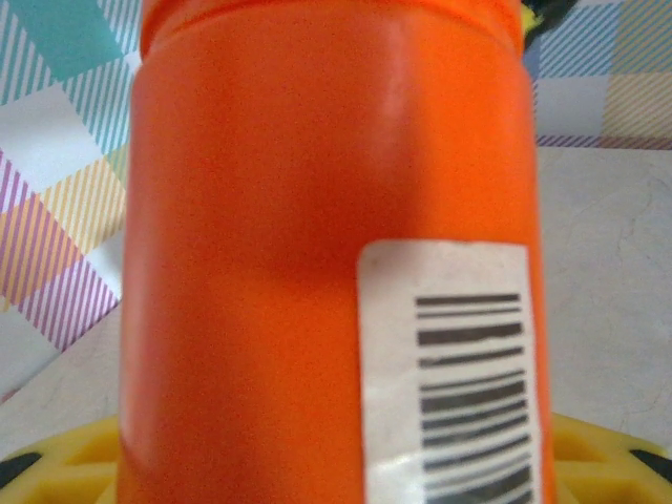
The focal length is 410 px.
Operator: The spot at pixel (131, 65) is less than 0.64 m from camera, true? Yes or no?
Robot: Yes.
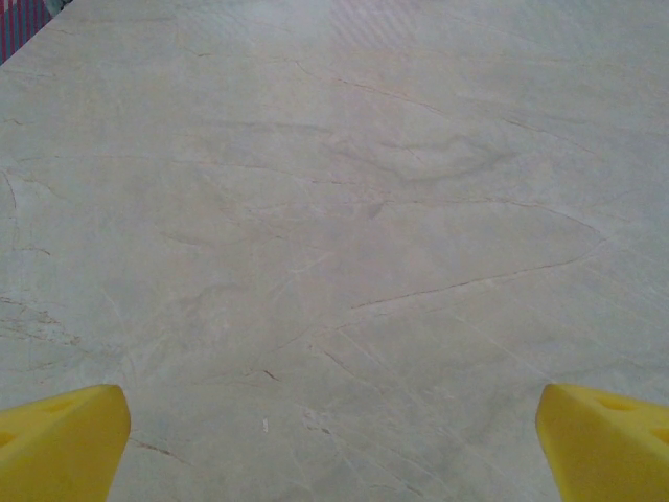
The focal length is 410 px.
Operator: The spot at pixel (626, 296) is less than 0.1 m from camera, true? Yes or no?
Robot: No.
